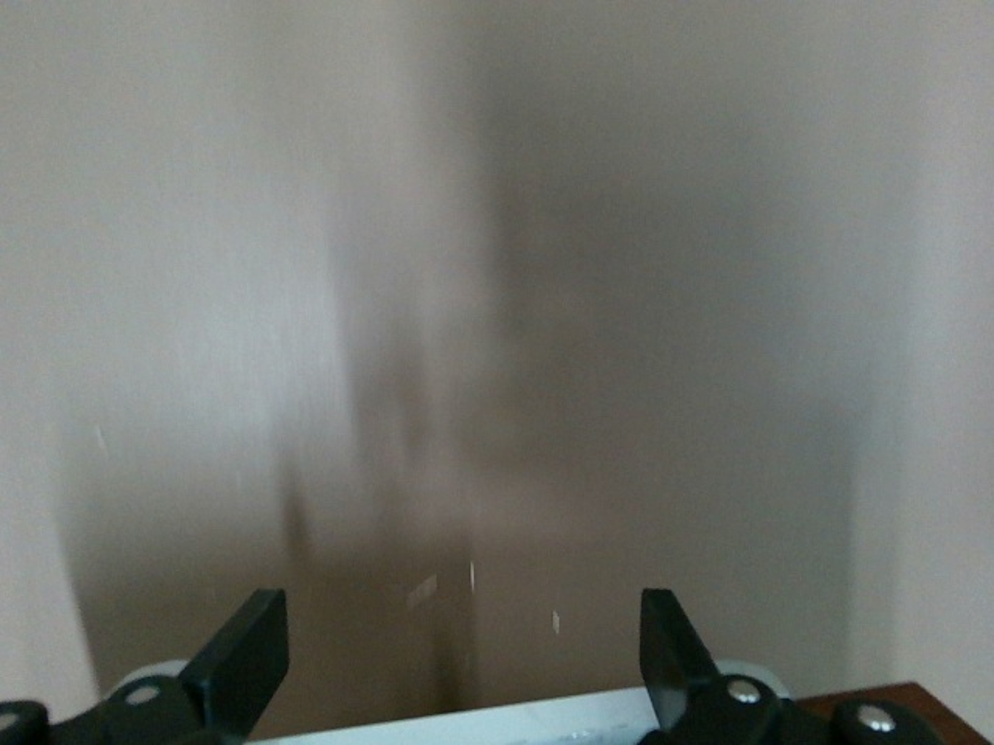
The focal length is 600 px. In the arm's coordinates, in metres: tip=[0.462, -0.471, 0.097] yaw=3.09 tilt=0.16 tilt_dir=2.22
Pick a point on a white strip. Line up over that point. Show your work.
White strip: pixel (466, 722)
Where the gripper would land: (454, 472)
Error right in the picture ~ -0.001 m
Error up in the picture ~ -0.017 m
Picture right, in the arm's axes = (cos(yaw), sin(yaw)) = (cos(3.09), sin(3.09)) = (-0.999, 0.052)
Picture up, in the arm's axes = (-sin(yaw), cos(yaw)) = (-0.052, -0.999)
Move = error right * picture right + error up * picture up = -0.001 * (-0.999, 0.052) + (-0.017) * (-0.052, -0.999) = (0.002, 0.017) m
Goal = tip + move = (0.462, -0.471) + (0.002, 0.017) = (0.464, -0.454) m
Distance to move = sqrt(0.002**2 + 0.017**2) = 0.017 m
Lined up before the move (within 0.02 m)? 0.017 < 0.02, so yes
